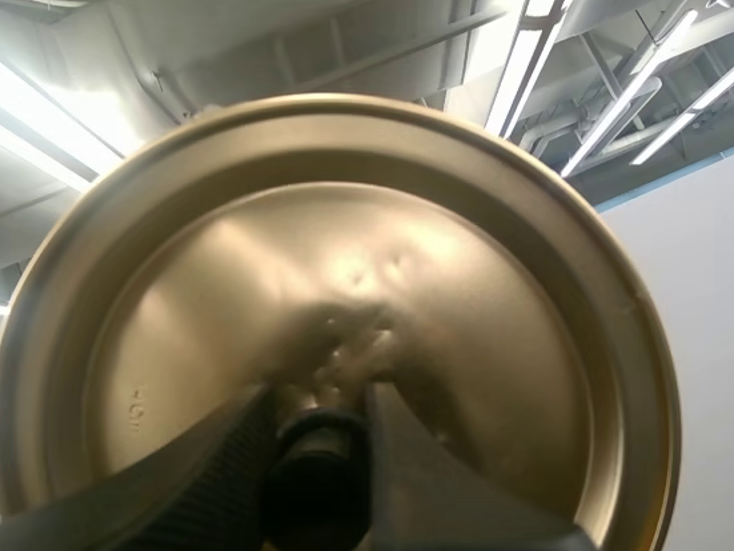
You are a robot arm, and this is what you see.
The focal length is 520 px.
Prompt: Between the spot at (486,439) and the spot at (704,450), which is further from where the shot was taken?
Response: the spot at (704,450)

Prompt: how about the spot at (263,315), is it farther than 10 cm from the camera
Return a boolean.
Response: true

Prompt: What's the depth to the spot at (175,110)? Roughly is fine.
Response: around 202 cm

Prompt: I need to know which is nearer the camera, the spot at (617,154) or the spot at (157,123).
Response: the spot at (157,123)

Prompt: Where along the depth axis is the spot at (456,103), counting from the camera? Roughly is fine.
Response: around 364 cm

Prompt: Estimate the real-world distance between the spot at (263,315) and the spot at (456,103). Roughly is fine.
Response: around 376 cm

